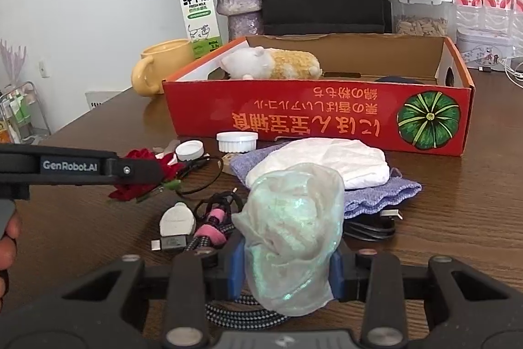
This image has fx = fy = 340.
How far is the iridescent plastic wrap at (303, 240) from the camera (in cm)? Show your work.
Physical size ≈ 3.5 cm
Edge pixels: (244, 237), (339, 242)
Apparent size = √((339 − 244)² + (242 − 237)²) = 95 px
Distance from the camera = focal length × physical size / apparent size = 340 × 3.5 / 95 = 12.5 cm
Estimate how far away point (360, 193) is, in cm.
23.5
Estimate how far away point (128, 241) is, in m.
0.249
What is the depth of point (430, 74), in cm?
47.6
